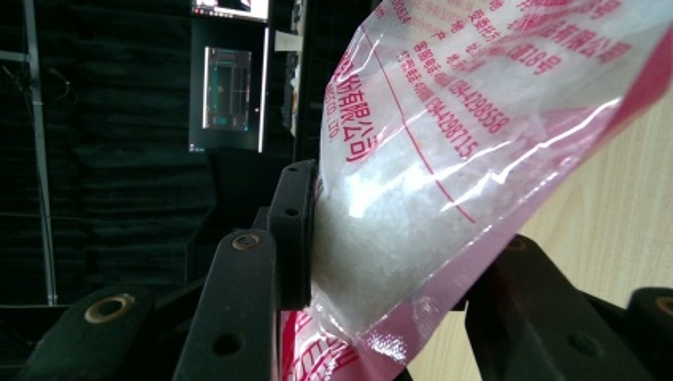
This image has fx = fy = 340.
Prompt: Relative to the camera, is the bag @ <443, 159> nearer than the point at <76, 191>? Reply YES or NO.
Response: YES

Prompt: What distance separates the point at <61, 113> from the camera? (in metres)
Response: 2.002 metres

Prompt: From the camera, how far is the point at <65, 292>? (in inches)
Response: 89.1 inches

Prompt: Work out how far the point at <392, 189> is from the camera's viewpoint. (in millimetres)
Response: 75 millimetres

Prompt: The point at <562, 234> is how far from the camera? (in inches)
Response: 9.3 inches

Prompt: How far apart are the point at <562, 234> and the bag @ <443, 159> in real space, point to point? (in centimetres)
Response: 21.9 centimetres

